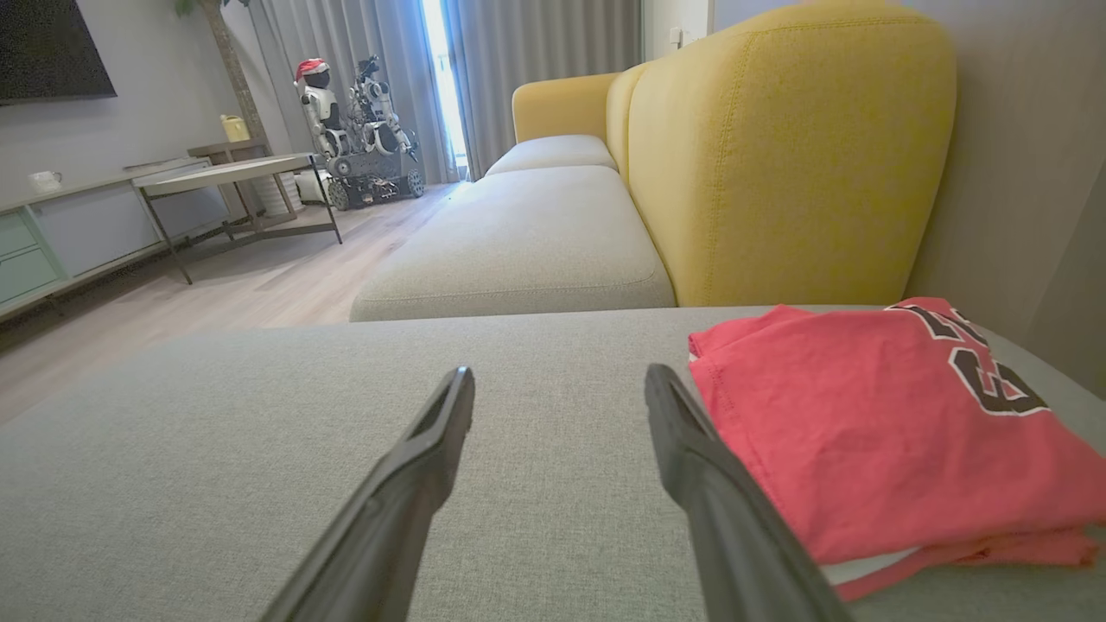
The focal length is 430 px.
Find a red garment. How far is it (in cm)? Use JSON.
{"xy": [904, 450], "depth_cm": 21.1}
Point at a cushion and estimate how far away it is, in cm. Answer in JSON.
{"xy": [536, 247], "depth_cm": 76.7}
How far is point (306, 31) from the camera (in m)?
3.256
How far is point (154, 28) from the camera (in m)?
2.360
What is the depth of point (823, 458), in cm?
21.6
